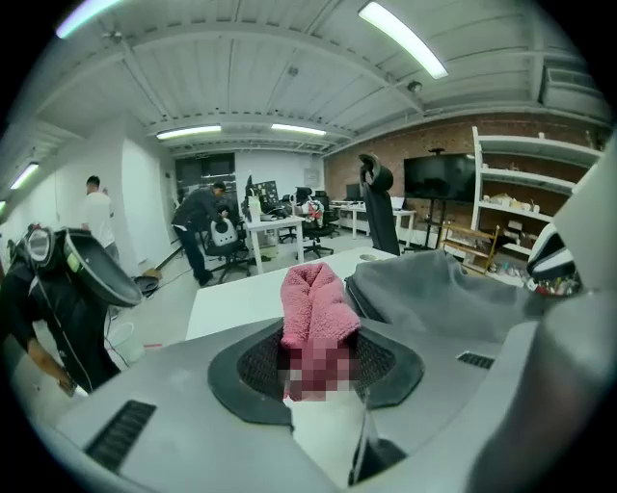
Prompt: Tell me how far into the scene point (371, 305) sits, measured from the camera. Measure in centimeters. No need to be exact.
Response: 13 cm

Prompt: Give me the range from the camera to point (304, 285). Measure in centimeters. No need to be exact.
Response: 11 cm

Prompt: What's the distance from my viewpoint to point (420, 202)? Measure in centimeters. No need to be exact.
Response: 239 cm

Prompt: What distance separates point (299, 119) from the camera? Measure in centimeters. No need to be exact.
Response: 271 cm

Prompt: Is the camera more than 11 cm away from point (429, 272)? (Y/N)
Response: Y

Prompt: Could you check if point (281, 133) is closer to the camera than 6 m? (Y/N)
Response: Y

